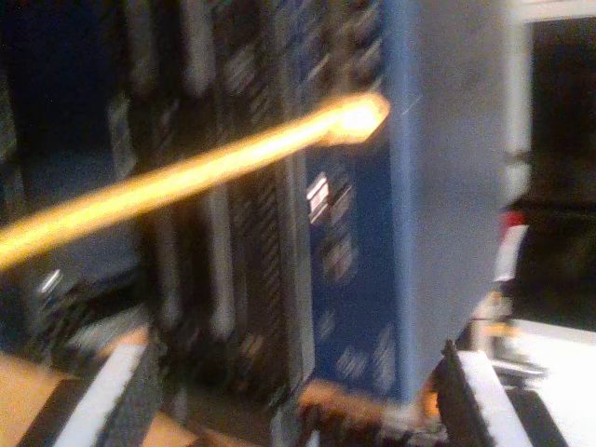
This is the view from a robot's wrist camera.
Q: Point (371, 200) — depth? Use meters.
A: 0.23
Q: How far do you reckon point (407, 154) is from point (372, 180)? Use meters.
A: 0.02
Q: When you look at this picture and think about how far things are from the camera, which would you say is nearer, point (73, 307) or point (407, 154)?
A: point (407, 154)
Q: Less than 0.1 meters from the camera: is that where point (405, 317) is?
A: no
